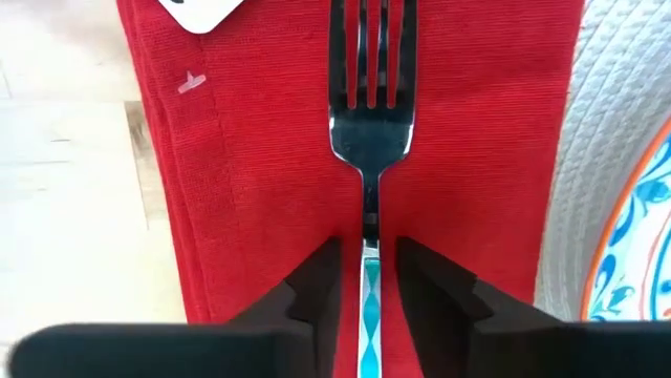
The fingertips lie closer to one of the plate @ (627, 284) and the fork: the fork.
